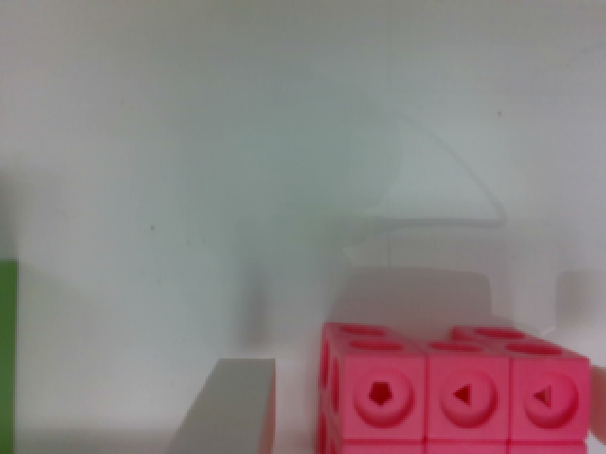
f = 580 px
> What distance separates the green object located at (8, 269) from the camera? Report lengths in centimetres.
15.6 cm
